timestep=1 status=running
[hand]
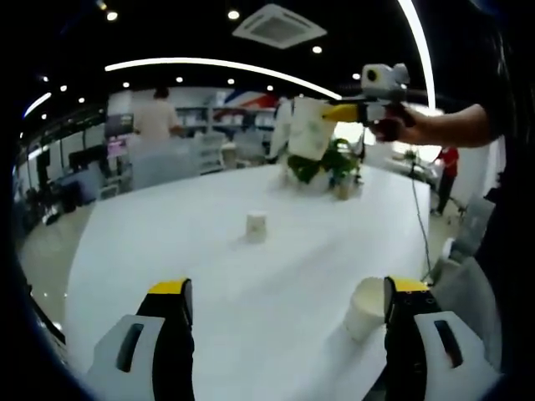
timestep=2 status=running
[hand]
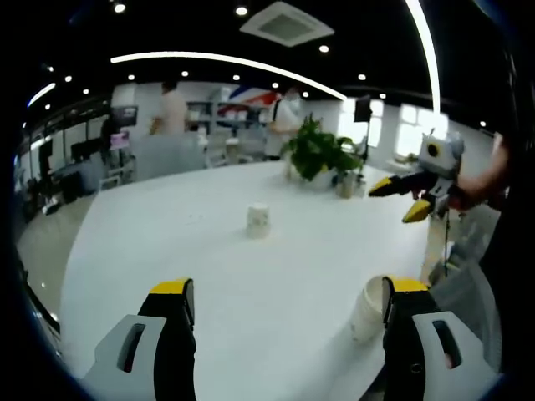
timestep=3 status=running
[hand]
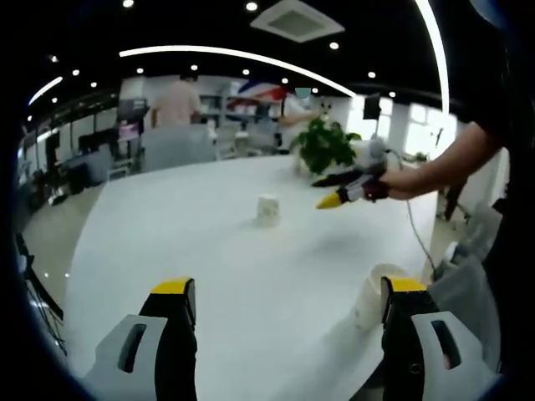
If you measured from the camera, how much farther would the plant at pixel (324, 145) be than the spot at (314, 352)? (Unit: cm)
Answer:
52.4 centimetres.
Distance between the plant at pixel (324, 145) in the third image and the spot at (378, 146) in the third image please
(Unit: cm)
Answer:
42.8 centimetres.
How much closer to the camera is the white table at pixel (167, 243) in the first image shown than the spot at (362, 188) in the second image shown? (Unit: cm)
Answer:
40.1 centimetres.
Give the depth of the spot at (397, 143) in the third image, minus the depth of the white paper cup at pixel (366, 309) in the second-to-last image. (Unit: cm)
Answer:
404.8 centimetres.
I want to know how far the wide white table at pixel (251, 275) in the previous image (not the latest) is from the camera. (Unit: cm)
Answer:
33.1 centimetres.
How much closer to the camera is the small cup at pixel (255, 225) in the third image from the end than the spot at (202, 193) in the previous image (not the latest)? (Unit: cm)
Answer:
25.9 centimetres.
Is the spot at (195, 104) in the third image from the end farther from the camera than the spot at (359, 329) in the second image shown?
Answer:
Yes.
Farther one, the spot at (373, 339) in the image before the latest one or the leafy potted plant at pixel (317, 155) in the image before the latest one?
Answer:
The leafy potted plant at pixel (317, 155) in the image before the latest one.
